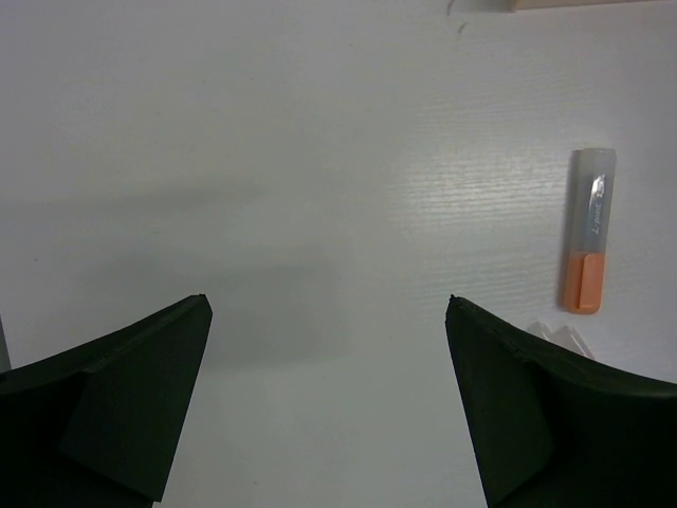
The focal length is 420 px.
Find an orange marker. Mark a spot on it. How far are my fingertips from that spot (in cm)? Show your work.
Where the fingertips would meet: pixel (323, 306), depth ≈ 14.9 cm
Orange marker: pixel (596, 171), depth ≈ 29.2 cm
Forward = object depth - fingertip depth = 29.2 - 14.9 = 14.3 cm
Right of the fingertips ≈ 18.7 cm
Down from the fingertips ≈ -7.7 cm
Distance = √(forward² + right² + down²) = √(14.3² + 18.7² + (-7.7)²) = 24.8 cm
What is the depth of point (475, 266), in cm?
30.1
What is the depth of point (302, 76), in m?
0.286
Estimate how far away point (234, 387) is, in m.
0.312
